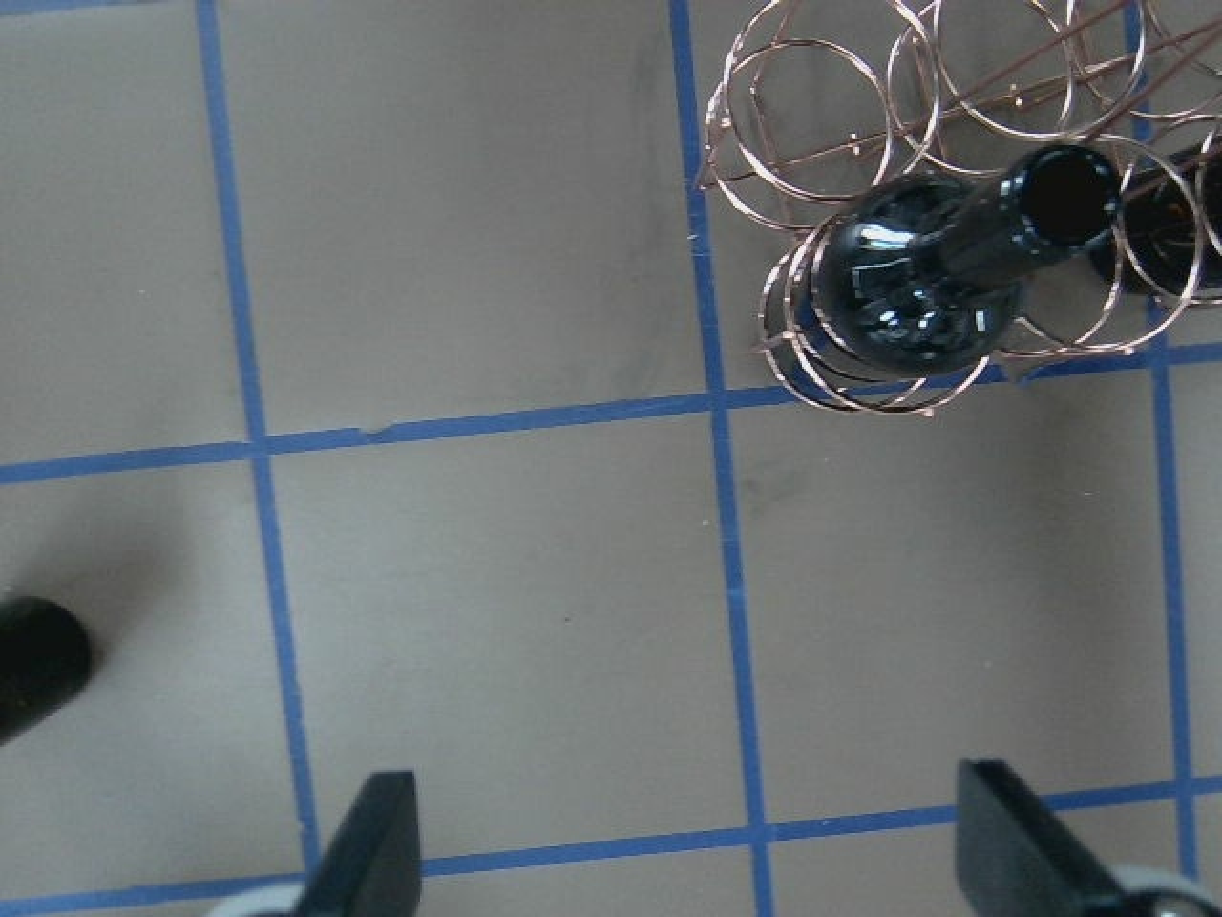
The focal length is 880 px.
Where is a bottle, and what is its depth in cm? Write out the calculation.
Pixel: (927, 262)
Edge pixels: (951, 176), (989, 350)
Span in the image = √((989 − 951)² + (350 − 176)²) = 178 px
True span ≈ 6.1 cm
Distance = focal length × true span / span in the image = 880 × 6.1 / 178 = 30.2 cm
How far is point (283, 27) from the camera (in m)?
0.452
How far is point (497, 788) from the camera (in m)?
0.481
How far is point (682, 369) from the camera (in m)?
0.467
